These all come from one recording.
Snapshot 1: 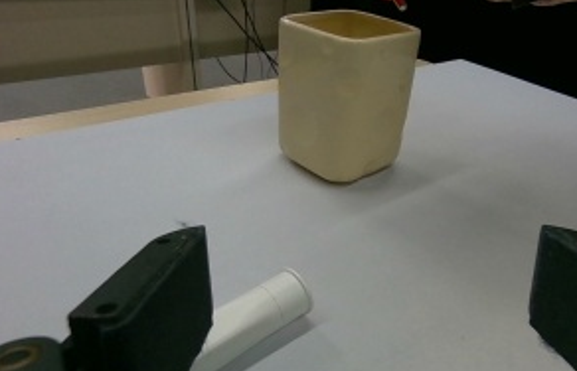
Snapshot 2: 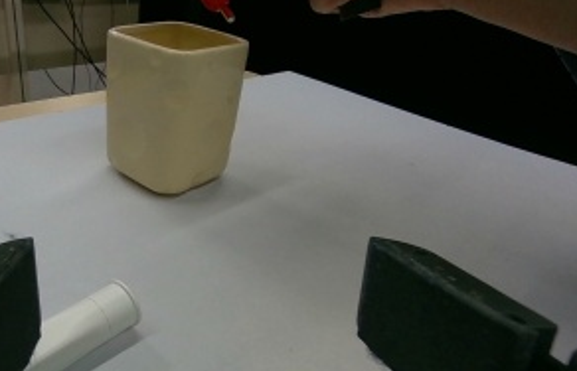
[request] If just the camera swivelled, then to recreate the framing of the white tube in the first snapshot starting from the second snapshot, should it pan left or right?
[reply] left
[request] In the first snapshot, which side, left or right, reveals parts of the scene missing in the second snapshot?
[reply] left
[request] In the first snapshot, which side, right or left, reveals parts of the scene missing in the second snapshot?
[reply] left
